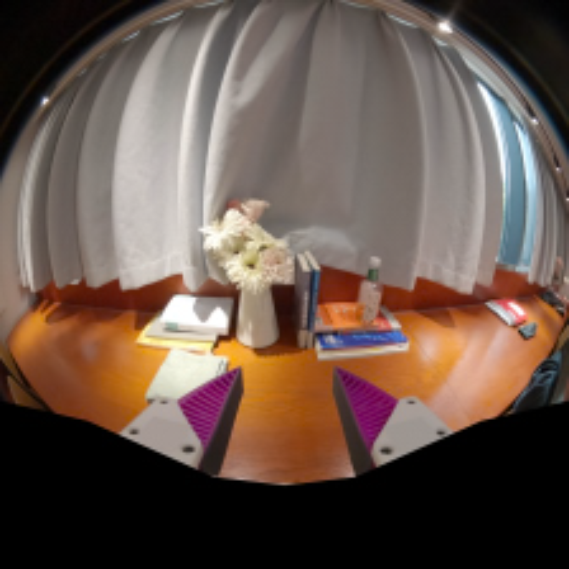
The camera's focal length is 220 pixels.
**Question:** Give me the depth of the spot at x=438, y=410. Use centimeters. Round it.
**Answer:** about 34 cm

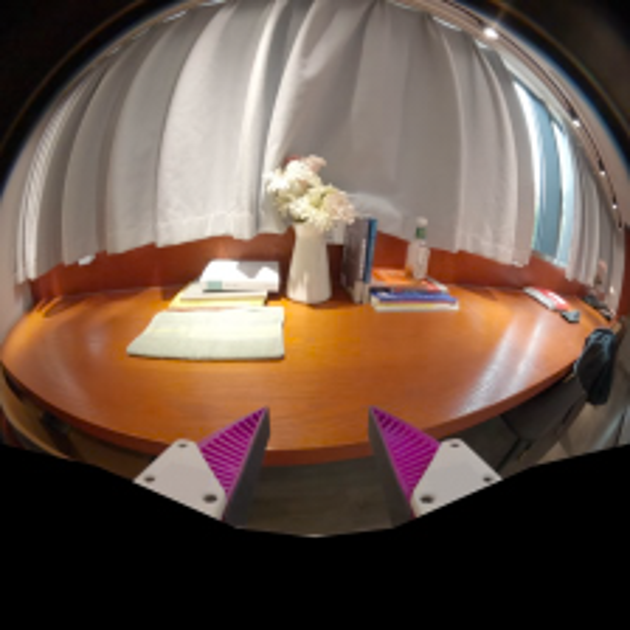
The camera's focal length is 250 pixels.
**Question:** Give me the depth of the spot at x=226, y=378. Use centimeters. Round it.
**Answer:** about 38 cm

